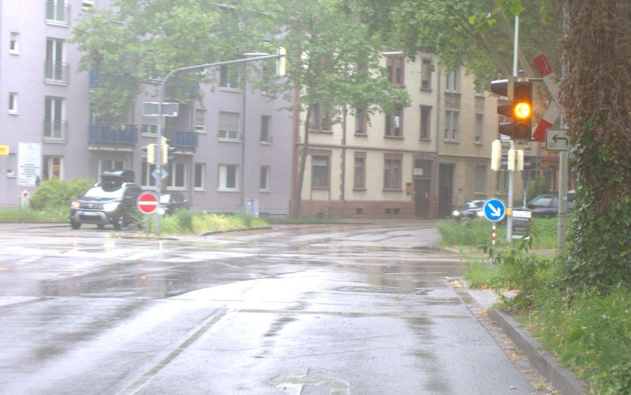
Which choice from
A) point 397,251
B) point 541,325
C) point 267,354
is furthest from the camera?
point 397,251

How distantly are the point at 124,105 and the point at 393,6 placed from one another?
27281 millimetres

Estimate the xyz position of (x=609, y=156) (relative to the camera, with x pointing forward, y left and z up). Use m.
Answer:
(17.54, -3.37, 0.47)

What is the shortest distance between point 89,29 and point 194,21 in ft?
15.6

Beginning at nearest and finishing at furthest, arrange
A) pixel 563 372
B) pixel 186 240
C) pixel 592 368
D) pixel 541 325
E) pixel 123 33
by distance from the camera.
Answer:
pixel 592 368, pixel 563 372, pixel 541 325, pixel 186 240, pixel 123 33

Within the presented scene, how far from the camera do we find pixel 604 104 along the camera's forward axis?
57.8 feet

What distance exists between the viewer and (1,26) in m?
68.7

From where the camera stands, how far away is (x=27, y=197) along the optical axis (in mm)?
69898

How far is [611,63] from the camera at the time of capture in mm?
17491

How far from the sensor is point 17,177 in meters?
69.4

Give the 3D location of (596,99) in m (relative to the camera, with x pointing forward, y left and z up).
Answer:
(17.64, -3.24, 1.12)

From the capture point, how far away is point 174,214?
4788 cm

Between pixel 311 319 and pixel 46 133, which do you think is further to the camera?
pixel 46 133

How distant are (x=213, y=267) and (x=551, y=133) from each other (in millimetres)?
25003

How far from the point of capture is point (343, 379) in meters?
12.5

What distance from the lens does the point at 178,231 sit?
50318 millimetres

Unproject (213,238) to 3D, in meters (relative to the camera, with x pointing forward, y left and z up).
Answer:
(45.10, 3.02, -1.21)

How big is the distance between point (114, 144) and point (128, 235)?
2953cm

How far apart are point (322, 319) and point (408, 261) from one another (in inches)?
966

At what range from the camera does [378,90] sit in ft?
255

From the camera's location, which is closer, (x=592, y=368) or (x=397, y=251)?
(x=592, y=368)

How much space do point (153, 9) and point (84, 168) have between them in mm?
9381

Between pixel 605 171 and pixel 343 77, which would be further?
pixel 343 77
